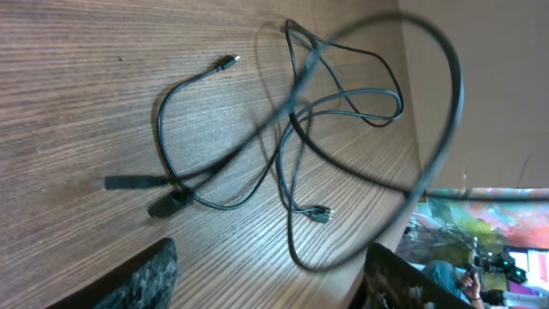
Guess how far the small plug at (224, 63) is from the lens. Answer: About 24.1 cm
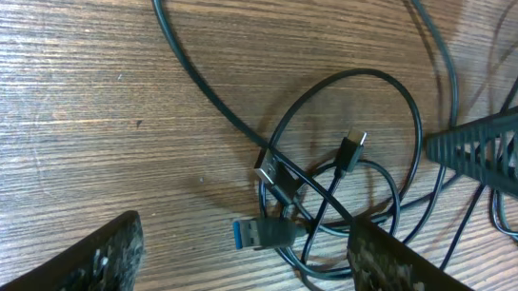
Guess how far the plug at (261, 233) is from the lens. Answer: About 15.3 cm
